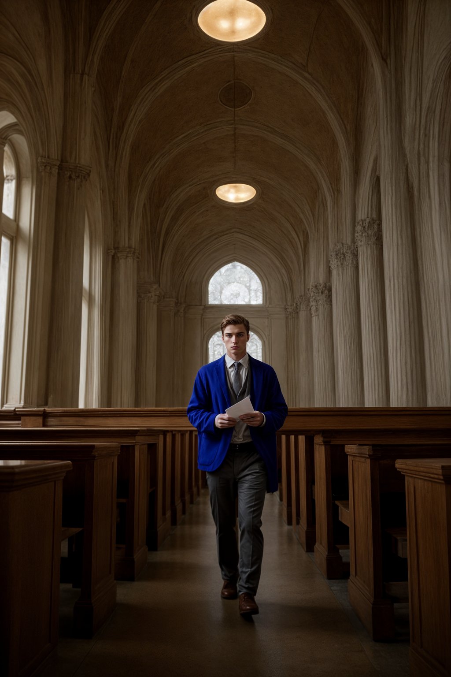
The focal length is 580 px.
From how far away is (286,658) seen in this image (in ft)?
9.44

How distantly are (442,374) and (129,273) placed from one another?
9.75 meters

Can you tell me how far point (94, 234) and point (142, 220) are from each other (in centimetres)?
568

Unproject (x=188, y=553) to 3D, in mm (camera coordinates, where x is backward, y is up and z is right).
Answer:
(-5324, -1967, -337)

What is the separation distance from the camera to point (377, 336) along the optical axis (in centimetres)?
1256

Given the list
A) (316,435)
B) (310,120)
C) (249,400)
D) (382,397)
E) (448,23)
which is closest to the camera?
(249,400)

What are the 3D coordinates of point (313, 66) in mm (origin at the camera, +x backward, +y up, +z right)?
(-15297, 7148, 2325)

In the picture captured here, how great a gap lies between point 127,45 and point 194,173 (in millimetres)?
7233

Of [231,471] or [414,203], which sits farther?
[414,203]

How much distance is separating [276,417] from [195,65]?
1444 cm

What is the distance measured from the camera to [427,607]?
8.13 feet

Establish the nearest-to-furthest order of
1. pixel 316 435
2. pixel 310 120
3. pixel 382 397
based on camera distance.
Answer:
1. pixel 316 435
2. pixel 382 397
3. pixel 310 120

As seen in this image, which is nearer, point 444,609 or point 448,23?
point 444,609

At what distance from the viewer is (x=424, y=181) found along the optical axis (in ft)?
33.5

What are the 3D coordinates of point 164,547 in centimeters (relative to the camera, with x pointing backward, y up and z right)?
(-560, -201, -59)

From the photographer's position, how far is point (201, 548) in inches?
220

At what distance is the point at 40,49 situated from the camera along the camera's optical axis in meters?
10.8

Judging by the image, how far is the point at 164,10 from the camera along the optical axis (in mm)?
13859

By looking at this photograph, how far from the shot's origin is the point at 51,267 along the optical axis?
10.8m

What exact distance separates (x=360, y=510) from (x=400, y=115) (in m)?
9.29

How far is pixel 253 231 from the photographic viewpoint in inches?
1009

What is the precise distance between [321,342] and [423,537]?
1738 centimetres
